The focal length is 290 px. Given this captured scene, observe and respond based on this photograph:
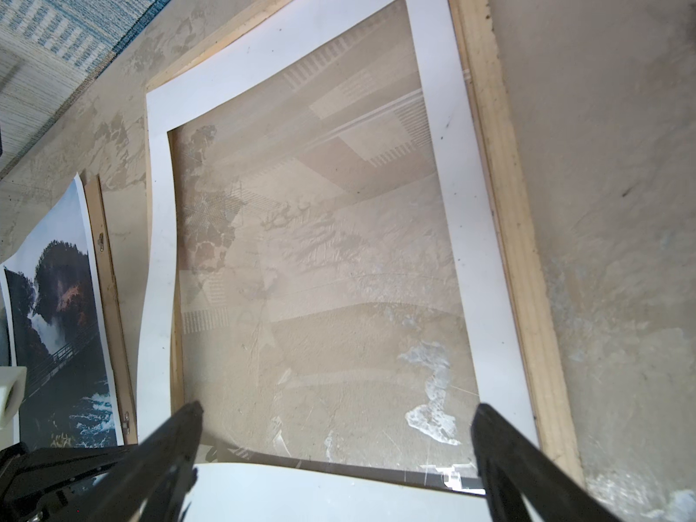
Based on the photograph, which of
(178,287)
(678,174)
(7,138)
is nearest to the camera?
(678,174)

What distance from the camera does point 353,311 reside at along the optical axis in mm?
217

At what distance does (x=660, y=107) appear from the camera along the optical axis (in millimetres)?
153

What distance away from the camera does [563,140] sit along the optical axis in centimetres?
16.9

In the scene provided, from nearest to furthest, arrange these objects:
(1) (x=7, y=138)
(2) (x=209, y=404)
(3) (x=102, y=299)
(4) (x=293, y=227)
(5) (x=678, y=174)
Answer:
(5) (x=678, y=174) → (4) (x=293, y=227) → (2) (x=209, y=404) → (3) (x=102, y=299) → (1) (x=7, y=138)

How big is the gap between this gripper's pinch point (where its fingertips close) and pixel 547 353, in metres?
0.12

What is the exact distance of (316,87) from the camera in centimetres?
24.2

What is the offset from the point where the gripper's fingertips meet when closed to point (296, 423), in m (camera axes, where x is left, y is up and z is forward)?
(0.036, -0.071, 0.138)

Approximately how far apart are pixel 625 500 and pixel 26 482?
0.36 m

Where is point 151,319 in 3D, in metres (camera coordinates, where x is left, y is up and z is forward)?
(0.206, -0.057, 0.299)

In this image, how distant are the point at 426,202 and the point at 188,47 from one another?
323mm

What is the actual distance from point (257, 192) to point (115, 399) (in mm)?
291

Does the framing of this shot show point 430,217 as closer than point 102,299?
Yes

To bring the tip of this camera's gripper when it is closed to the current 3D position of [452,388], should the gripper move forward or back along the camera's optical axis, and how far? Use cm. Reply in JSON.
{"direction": "forward", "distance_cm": 9.1}

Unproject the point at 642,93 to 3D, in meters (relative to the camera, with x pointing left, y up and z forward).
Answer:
(-0.152, 0.081, 0.156)

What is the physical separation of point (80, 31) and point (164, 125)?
0.23m

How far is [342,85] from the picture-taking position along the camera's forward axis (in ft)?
0.76

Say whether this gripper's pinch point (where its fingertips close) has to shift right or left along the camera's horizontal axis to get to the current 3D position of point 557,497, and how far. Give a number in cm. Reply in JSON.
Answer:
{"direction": "right", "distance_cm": 4.8}

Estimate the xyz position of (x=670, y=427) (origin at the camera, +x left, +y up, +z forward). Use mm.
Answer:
(-153, -74, 145)

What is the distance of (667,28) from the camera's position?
154 millimetres

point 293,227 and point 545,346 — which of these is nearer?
point 545,346

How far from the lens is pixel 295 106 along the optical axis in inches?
9.82

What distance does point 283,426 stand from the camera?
237 millimetres

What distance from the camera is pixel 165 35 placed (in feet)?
1.12

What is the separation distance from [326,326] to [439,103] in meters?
0.17

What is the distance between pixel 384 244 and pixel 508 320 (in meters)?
0.09

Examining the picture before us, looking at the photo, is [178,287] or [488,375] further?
[178,287]
